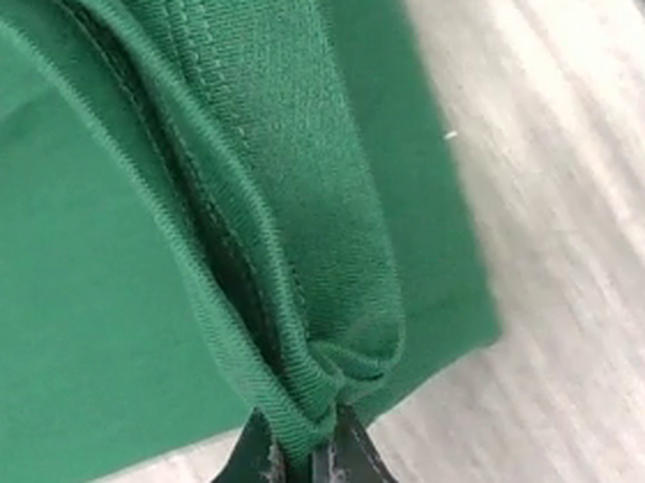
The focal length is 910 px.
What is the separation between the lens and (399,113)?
243 mm

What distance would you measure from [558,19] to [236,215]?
119 mm

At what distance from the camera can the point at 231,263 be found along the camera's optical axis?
158 mm

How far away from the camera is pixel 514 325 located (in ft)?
0.809

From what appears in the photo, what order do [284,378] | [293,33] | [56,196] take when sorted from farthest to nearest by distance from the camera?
[56,196] → [293,33] → [284,378]

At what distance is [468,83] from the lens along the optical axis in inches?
9.57

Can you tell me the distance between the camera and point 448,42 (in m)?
0.244

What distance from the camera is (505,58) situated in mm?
240

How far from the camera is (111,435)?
28.9 cm

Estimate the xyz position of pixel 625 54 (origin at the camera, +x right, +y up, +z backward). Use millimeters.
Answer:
(76, 47, -231)

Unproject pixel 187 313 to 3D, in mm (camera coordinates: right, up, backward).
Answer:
(-41, -22, -275)

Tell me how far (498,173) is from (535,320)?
0.135 feet

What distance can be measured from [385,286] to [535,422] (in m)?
0.098

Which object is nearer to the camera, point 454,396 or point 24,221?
point 454,396

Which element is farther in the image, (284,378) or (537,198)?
(537,198)

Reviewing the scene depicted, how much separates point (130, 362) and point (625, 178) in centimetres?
15.7

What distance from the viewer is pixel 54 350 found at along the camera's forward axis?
29.1cm

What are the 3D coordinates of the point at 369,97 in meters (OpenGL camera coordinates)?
(0.012, 0.038, -0.242)

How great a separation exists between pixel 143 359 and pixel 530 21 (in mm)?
151

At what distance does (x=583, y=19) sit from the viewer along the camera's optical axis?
23.3 centimetres

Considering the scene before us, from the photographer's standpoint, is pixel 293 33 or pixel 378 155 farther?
pixel 378 155

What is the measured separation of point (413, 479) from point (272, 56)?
0.457 feet

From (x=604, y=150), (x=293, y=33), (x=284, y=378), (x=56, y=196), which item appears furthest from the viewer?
(x=56, y=196)
